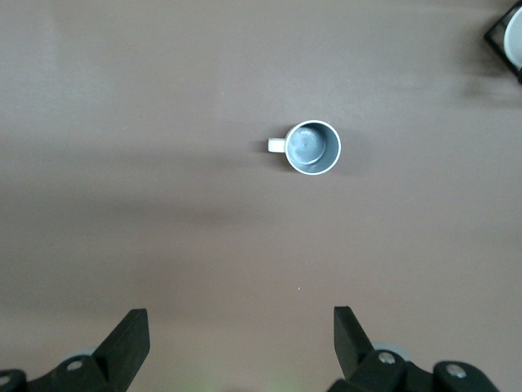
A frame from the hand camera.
I need to move sideways to line up with the cup at (311, 146), and the move is 10.0 centimetres right.
For the fingertips to be even with the cup at (311, 146), the arm must advance 41.2 centimetres.
